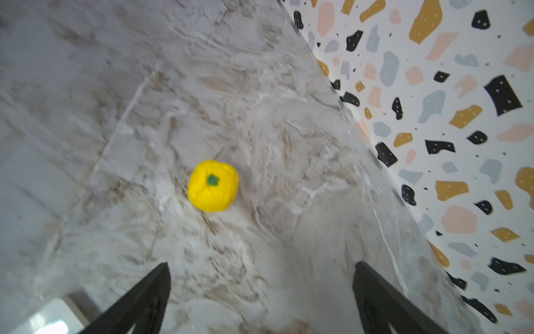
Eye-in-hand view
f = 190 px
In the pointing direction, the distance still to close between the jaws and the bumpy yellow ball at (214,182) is 12.8 centimeters.
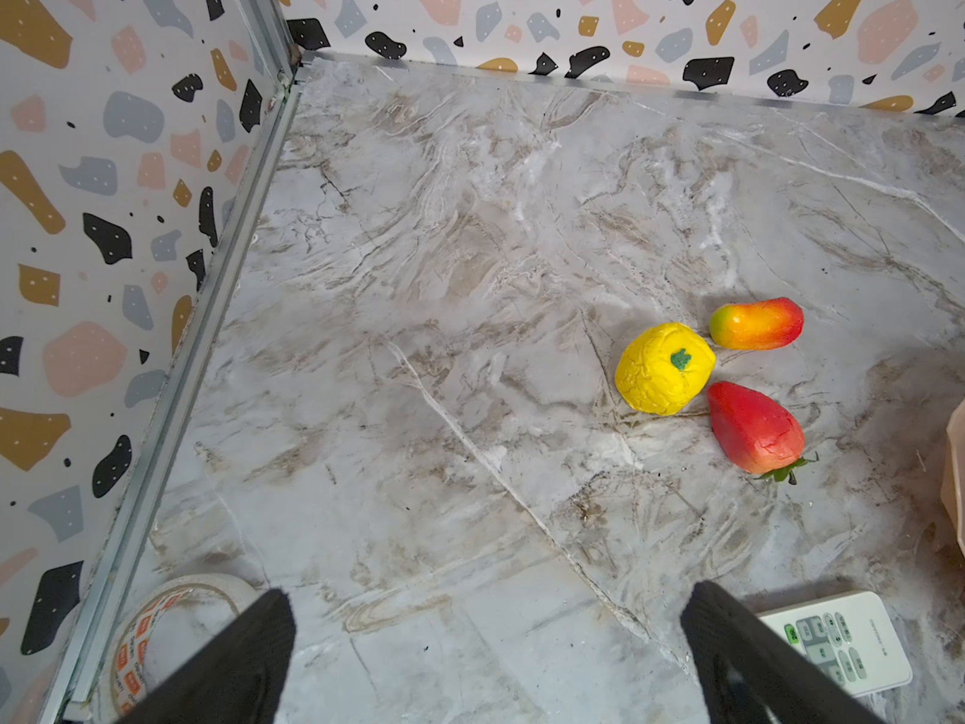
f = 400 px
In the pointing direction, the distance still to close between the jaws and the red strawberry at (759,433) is 18.5 centimeters.
